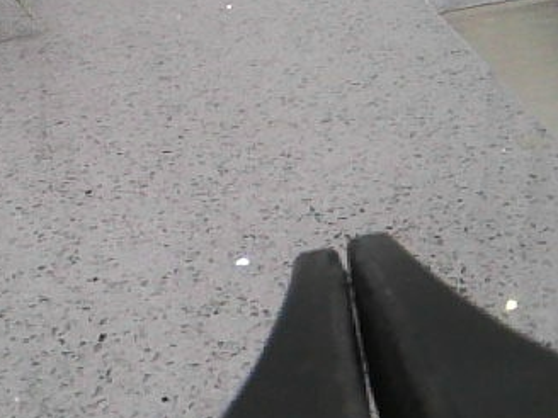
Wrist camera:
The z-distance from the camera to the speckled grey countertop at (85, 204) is 31.0 centimeters.
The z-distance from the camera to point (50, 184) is 32.6 centimeters.
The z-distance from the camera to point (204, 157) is 32.6 centimeters.
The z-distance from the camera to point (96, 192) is 31.5 centimeters.
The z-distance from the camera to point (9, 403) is 23.3 centimeters.
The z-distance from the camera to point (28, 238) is 29.6 centimeters.
